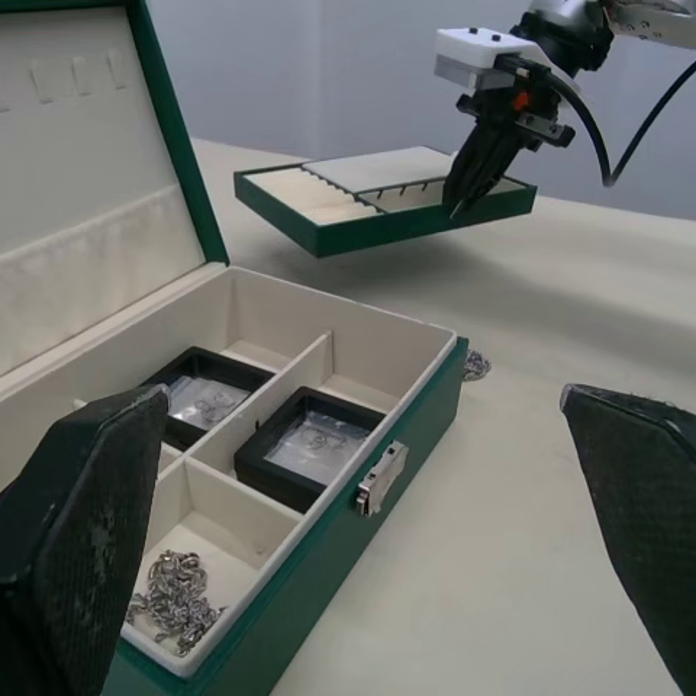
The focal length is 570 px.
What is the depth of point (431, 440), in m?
0.305
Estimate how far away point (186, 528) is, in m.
0.262
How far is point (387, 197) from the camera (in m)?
0.463
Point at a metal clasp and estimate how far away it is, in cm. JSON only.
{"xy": [377, 485], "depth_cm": 22.5}
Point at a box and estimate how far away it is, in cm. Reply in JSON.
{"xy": [42, 260], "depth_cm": 28.6}
